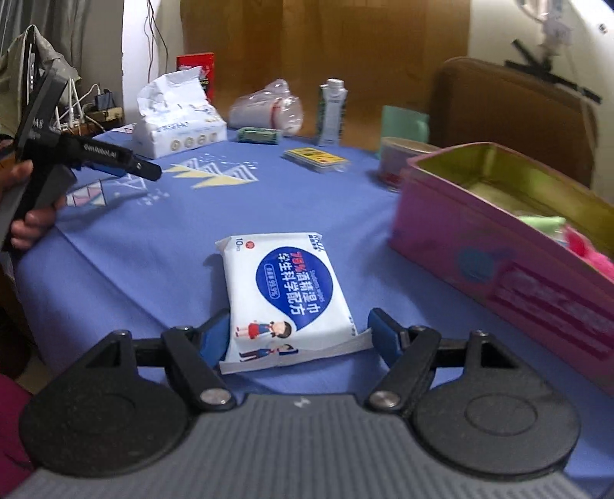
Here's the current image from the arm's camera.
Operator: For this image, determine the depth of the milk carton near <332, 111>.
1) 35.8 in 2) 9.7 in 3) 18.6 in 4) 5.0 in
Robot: 3)
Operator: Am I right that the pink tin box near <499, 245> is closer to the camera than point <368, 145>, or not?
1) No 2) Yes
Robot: 2)
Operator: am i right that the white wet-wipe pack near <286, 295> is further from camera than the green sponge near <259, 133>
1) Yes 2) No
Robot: 2)
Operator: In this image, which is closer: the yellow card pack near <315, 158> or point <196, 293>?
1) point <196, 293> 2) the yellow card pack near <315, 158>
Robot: 1)
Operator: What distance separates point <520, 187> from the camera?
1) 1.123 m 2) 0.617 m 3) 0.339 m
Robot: 3)
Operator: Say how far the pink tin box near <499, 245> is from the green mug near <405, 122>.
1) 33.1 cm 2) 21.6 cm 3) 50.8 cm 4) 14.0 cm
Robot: 1)
